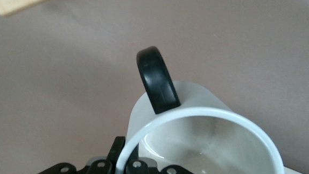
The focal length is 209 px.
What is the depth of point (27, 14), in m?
0.505
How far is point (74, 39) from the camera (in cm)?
49.1
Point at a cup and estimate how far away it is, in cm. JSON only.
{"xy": [206, 149], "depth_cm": 18.8}
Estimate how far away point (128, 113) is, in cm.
48.0
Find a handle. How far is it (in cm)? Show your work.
Position in the image: (157, 80)
Edges: (145, 49), (168, 110)
Apparent size = sqrt((168 - 145)**2 + (110 - 49)**2) = 65 px
Actual size ~ 3.8 cm
Distance = focal length * actual size / apparent size = 209 * 3.8 / 65 = 12.2 cm
